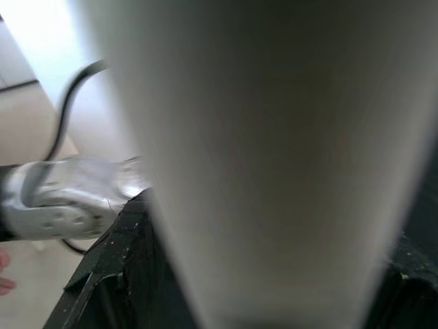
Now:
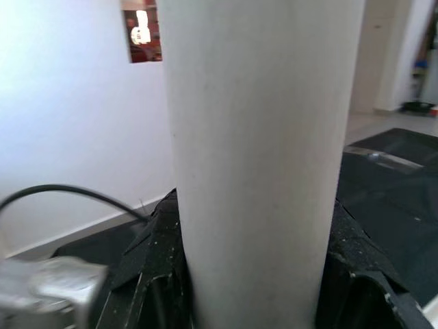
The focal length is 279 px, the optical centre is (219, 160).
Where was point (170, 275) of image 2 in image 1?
on the gripper
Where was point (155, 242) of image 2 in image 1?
on the gripper
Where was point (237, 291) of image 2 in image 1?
out of view
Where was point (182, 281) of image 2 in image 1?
on the gripper
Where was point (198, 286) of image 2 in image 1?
moved
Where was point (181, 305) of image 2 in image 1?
on the gripper
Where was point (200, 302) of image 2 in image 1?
moved
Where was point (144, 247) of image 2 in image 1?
on the gripper
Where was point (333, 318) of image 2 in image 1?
on the gripper
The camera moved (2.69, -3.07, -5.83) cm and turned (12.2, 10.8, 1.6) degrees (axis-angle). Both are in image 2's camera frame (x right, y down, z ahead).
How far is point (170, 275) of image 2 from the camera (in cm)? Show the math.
In image 1: it moves with the camera, so can't triangulate
Depth by eye ≈ 5.6 cm
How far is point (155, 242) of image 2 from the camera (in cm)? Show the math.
In image 1: it moves with the camera, so can't triangulate
Depth by eye ≈ 6.5 cm
